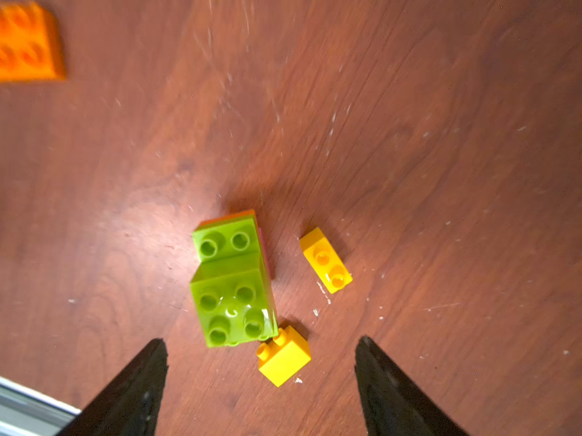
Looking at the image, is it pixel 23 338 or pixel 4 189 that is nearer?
pixel 4 189

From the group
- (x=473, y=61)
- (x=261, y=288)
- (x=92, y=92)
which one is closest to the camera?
(x=261, y=288)

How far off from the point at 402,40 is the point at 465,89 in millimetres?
46

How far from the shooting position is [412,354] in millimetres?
195

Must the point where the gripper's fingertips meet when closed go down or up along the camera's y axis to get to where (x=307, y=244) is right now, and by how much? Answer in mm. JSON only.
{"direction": "up", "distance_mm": 34}

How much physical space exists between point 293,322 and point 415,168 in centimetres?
12.5

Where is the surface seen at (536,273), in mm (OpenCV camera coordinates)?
(165, 35, 189)

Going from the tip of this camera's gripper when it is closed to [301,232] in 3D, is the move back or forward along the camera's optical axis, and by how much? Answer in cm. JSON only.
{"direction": "forward", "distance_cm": 6.8}

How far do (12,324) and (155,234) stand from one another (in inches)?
5.18

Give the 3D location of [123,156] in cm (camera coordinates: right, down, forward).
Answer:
(-10.4, -3.6, 14.1)

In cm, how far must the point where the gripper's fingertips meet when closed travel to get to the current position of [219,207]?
8.8

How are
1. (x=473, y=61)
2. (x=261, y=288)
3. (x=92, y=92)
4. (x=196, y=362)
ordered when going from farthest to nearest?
(x=196, y=362), (x=473, y=61), (x=92, y=92), (x=261, y=288)

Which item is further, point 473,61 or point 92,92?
point 473,61

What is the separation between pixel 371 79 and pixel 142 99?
5.30 inches

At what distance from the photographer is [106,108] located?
0.438 ft

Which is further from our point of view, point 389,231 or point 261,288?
point 389,231

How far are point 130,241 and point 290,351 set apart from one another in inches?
5.01

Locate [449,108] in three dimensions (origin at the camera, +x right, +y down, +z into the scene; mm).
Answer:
(92, -61, 155)

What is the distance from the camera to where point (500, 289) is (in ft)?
0.620

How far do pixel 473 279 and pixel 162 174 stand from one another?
0.218 meters

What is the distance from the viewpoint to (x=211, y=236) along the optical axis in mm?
117

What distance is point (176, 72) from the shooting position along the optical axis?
134mm

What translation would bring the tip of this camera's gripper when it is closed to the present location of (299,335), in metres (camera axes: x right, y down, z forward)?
(0.016, 0.029, 0.082)

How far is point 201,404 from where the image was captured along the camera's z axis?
0.617ft

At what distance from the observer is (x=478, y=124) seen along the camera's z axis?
0.160 metres

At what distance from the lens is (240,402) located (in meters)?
0.191

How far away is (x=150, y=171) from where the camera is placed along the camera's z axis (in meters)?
0.144
